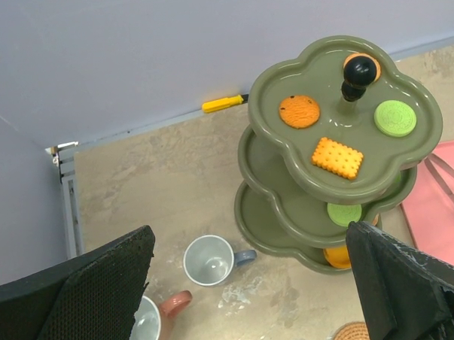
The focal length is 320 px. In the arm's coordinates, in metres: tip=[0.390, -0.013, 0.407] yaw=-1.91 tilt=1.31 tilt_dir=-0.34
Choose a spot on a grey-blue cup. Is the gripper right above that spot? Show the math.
Grey-blue cup: pixel (210, 258)
Spot straight below the gripper: (266, 307)
Error right in the image ≈ -0.081 m
Error up in the image ≈ 0.062 m
Image right, in the arm's axes = (cos(yaw), sin(yaw)) = (cos(-1.91), sin(-1.91)) = (-0.333, -0.943)
Image up, in the arm's axes = (-sin(yaw), cos(yaw)) = (0.943, -0.333)
Move = error right * image right + error up * image up = -0.081 * (-0.333, -0.943) + 0.062 * (0.943, -0.333) = (0.085, 0.056) m
New position = tip + move = (0.390, -0.013) + (0.085, 0.056) = (0.475, 0.043) m
Distance to move = sqrt(0.085^2 + 0.056^2) = 0.102 m
Lined up (within 0.02 m)? 0.102 >= 0.02, so no
